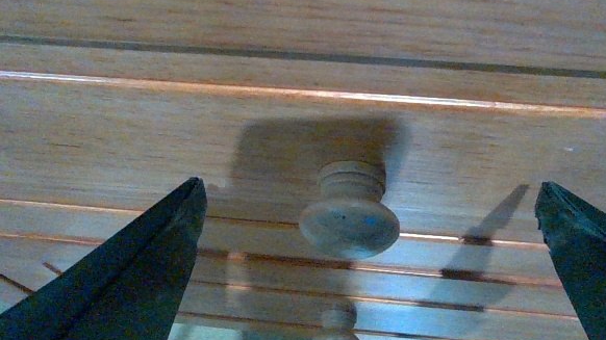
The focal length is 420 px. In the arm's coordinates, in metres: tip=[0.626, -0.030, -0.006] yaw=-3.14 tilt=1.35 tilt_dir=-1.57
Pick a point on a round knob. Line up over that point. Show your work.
Round knob: at (349, 218)
Where the gripper would land: (369, 196)
Gap right in the image: about -0.005 m
Gap up in the image: about -0.007 m
Image right, in the arm's axes = (cos(yaw), sin(yaw)) = (cos(-3.14), sin(-3.14)) = (-1.000, -0.002)
Image up, in the arm's axes = (-sin(yaw), cos(yaw)) = (0.002, -1.000)
Move = gap right * image right + gap up * image up = -0.005 * (-1.000, -0.002) + (-0.007) * (0.002, -1.000) = (0.005, 0.007) m
Goal = tip + move = (0.626, -0.030) + (0.005, 0.007) = (0.631, -0.023) m
Length of the move = sqrt(0.005^2 + 0.007^2) = 0.009 m
Lined up before the move (within 0.02 m)? 0.009 < 0.02, so yes
